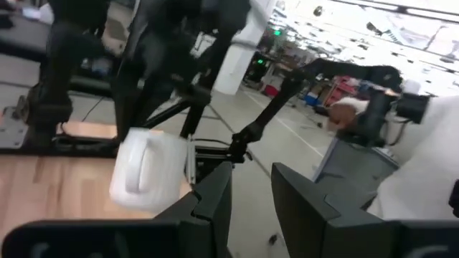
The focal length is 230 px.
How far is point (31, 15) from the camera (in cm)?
91.1
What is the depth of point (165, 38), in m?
0.26
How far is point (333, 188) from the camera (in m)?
1.36
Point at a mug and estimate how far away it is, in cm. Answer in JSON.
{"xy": [147, 174], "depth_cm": 27.6}
